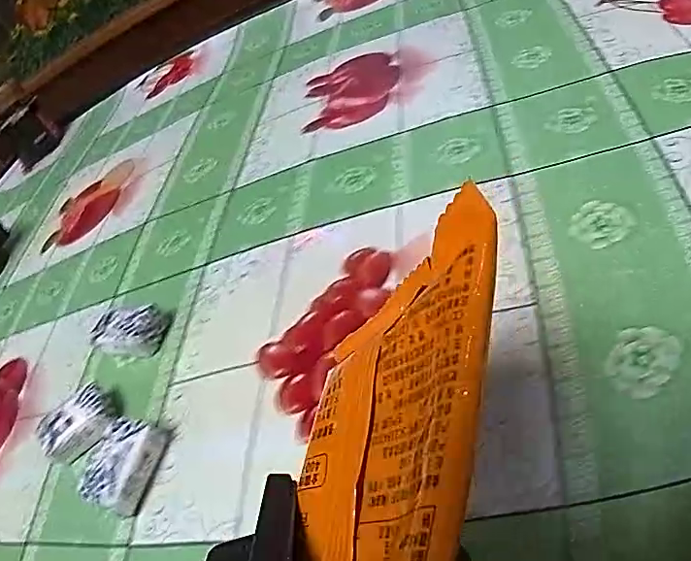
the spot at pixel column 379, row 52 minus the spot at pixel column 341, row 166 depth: 0.08 metres
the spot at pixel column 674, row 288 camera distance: 0.16 metres
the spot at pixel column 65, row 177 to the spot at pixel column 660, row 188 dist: 0.47 metres
